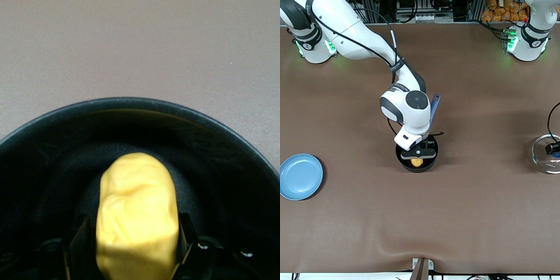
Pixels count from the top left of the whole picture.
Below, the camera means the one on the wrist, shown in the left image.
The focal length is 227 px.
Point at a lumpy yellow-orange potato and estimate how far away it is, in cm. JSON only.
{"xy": [137, 219], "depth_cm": 12.7}
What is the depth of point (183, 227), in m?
0.134
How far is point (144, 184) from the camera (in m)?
0.134
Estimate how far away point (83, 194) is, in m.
0.179
